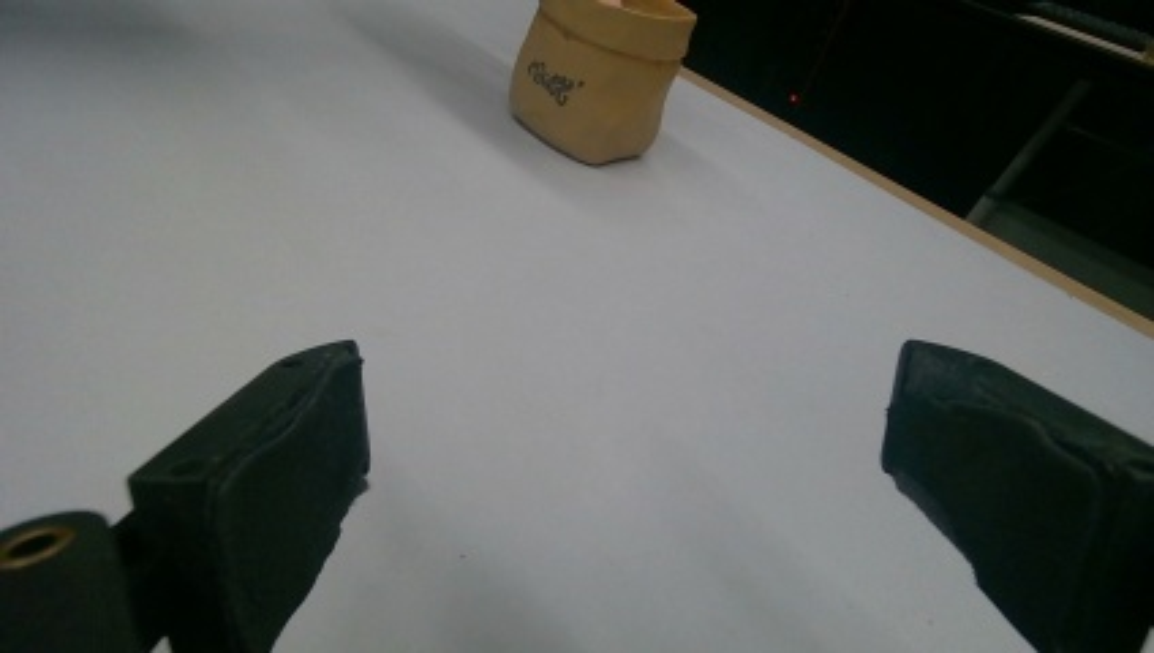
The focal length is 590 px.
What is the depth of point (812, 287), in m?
0.275
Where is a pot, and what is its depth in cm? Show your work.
Position in the image: (600, 74)
Endpoints: (524, 45), (665, 95)
Size in pixels = √((665 - 524)² + (95 - 45)²) = 150 px
True size ≈ 7.7 cm
Depth = focal length × true size / size in pixels = 590 × 7.7 / 150 = 30.3 cm
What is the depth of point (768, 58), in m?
1.705
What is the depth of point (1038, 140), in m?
1.308
